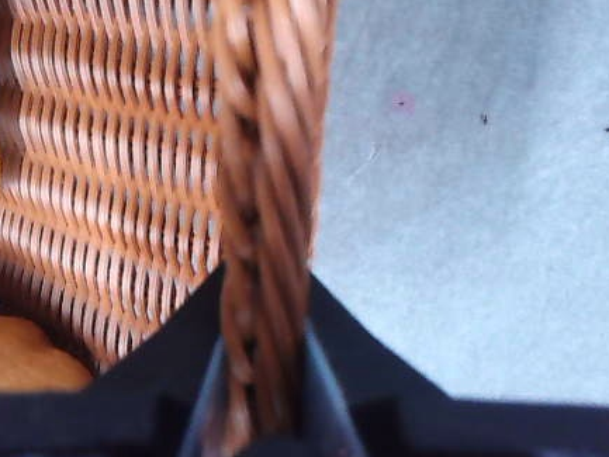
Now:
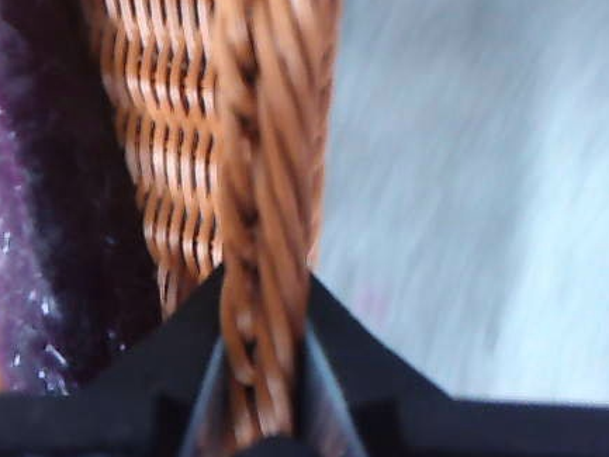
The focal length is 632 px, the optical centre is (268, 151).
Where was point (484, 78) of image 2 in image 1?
out of view
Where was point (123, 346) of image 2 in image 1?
hidden
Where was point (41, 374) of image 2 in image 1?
hidden
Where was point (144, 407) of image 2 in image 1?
on the gripper
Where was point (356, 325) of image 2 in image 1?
on the gripper
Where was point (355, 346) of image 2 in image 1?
on the gripper
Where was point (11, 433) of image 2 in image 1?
on the gripper
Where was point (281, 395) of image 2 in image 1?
moved
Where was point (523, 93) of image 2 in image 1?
out of view
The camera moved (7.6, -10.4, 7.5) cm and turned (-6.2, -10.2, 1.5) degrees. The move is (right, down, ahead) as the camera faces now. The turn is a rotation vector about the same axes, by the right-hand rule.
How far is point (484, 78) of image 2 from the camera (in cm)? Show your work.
Match in image 1: out of view, so can't triangulate
Estimated depth ≈ 18.0 cm
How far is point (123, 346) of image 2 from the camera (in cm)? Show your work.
Match in image 1: hidden, so can't triangulate
Estimated depth ≈ 15.2 cm
